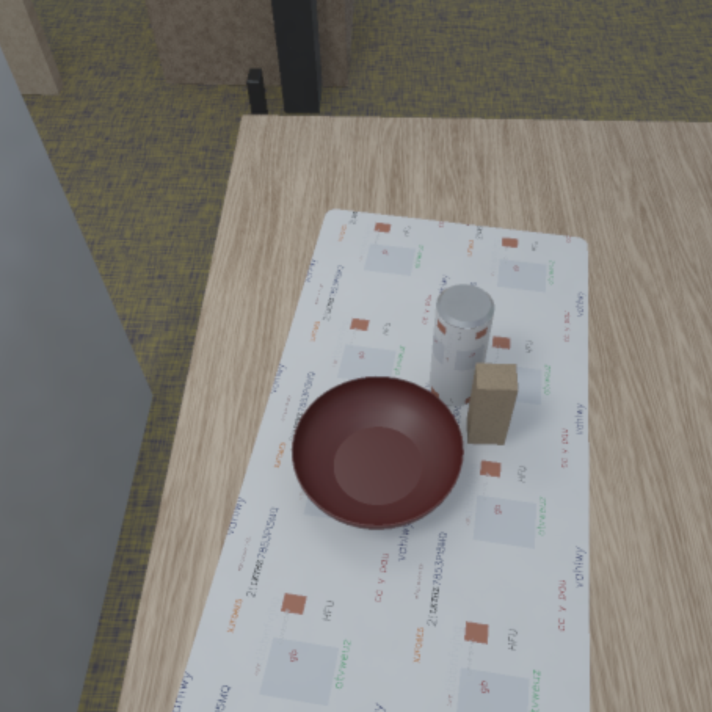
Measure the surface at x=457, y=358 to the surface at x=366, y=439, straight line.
124 millimetres

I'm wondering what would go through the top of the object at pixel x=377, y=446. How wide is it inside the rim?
157 millimetres

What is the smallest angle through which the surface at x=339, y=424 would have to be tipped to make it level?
27 degrees

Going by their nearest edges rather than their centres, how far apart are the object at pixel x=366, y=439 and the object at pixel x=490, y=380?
12 millimetres

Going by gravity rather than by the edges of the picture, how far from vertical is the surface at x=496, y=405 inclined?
0 degrees

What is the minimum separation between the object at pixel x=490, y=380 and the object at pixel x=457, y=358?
14 millimetres

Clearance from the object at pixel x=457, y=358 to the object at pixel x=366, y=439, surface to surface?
16 millimetres

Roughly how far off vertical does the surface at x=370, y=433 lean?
88 degrees

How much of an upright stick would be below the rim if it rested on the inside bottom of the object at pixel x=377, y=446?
35 millimetres

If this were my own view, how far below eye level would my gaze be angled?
53 degrees

